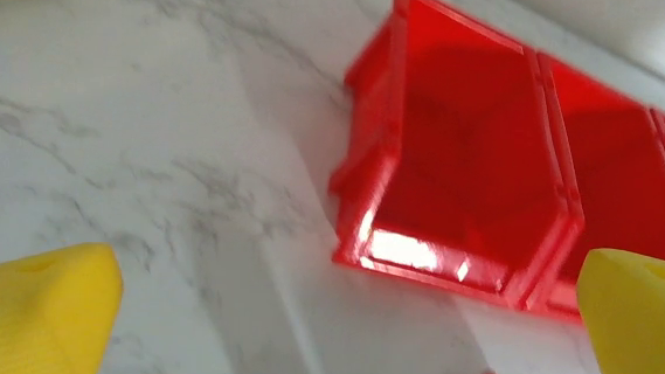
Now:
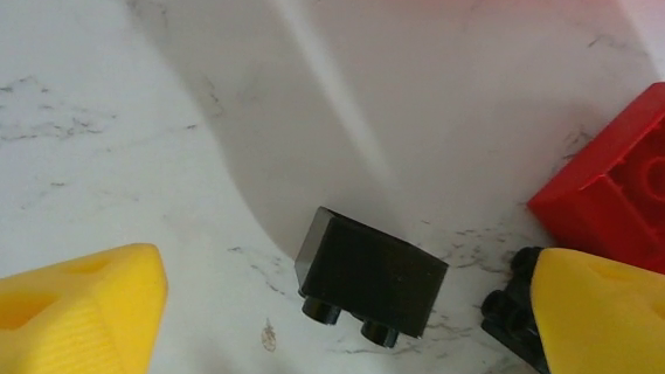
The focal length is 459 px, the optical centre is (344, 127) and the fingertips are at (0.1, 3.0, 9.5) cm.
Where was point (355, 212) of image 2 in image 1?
out of view
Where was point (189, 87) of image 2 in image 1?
[227, 350]
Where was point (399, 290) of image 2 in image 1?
out of view
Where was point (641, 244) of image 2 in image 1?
out of view
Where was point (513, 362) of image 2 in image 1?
out of view
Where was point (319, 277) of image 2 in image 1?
out of view
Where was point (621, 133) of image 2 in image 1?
out of view
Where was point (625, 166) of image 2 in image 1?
out of view
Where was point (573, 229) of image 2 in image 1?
out of view
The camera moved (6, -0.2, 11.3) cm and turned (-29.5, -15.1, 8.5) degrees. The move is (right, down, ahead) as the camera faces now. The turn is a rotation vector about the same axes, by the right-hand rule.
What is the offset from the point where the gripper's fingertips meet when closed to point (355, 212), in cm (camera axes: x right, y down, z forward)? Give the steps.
Match in image 1: out of view, so can't triangulate
Depth by eye ≈ 14.0 cm
Right of the camera = (x - centre x) × depth / focal length = (355 - 344) × 14.0 / 459 = 0.3 cm
Down from the camera = (y - centre y) × depth / focal length = (212 - 127) × 14.0 / 459 = 2.6 cm
From the fingertips = (right, down, depth) - fingertips = (0.3, 2.6, 14.0) - (0.1, 3.0, 9.5) = (0.2, -0.4, 4.5) cm
If I closed now, would that point be between the fingertips? no
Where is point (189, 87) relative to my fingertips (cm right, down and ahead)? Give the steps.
Match in image 1: (227, 350)
Lens distortion: small
With the camera's turn undone = (227, 350) rotated by (29.5, 15.1, -8.5) degrees = (371, 100)
Disparity in x = 371 - 189 = 182 px
Pixels from centre = 371 - 344 = 27 px
Depth = (focal length × move right - pixels from centre × move ahead) / disparity = (459 × 6 - 27 × 11.3) / 182 = (2754 - 305.1) / 182 = 2448.9 / 182 = 13.5 cm
Right of the camera = (x - centre x) × depth / focal length = (189 - 344) × 13.5 / 459 = -4.6 cm
Down from the camera = (y - centre y) × depth / focal length = (87 - 127) × 13.5 / 459 = -1.2 cm
From the fingertips = (right, down, depth) - fingertips = (-4.6, -1.2, 13.5) - (0.1, 3.0, 9.5) = (-4.7, -4.2, 4.0) cm
If I closed now, would that point be between the fingertips? no
